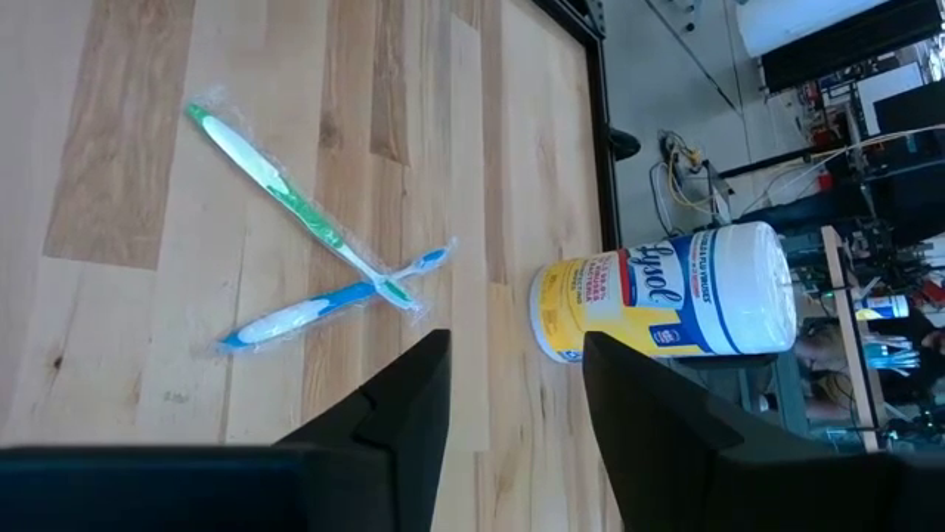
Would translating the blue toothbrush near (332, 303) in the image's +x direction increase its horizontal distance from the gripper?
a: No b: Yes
a
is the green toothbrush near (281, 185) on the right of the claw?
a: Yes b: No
b
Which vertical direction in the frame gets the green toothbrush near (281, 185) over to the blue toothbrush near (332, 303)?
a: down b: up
a
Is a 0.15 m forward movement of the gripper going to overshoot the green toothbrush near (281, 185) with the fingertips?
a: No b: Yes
a
